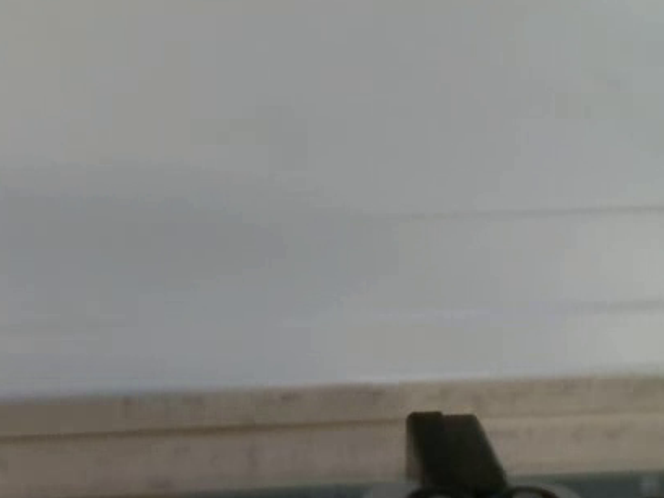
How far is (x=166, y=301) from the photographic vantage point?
0.833 ft

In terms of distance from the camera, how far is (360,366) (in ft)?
0.810

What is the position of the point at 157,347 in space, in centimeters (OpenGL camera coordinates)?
(-4.4, -2.5, -24.5)

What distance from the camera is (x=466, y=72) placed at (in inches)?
12.79

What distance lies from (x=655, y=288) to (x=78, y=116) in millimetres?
172

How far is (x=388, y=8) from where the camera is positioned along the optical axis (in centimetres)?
34.3

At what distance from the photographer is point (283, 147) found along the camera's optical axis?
0.968 ft

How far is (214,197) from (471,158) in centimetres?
7.8

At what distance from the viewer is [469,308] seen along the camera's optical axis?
0.262 meters

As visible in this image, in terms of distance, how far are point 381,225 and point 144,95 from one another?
0.284 ft

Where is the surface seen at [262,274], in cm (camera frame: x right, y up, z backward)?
(-1.9, -0.7, -26.3)

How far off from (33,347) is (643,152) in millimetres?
188

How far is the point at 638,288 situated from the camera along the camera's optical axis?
0.272 metres

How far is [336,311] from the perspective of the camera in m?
0.257

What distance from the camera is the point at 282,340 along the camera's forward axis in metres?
0.249

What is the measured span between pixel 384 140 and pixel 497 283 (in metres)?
0.060

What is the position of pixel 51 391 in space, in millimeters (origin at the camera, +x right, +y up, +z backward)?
(-68, -34, -234)
